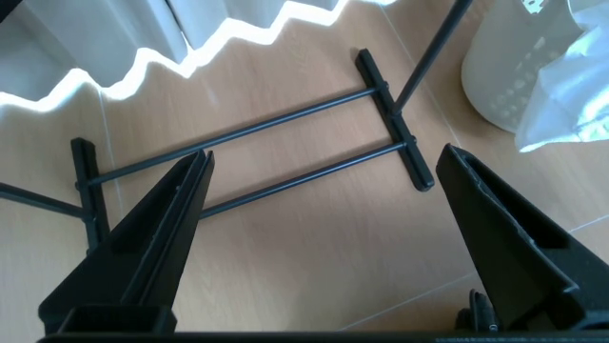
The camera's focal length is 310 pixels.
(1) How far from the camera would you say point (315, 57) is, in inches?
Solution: 34.3
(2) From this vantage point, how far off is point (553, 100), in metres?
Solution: 0.535
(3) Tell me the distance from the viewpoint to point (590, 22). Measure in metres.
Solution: 0.473
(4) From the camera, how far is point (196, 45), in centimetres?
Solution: 81.8
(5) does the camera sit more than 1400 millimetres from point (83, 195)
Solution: No
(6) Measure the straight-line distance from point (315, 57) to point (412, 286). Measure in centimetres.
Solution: 63.7
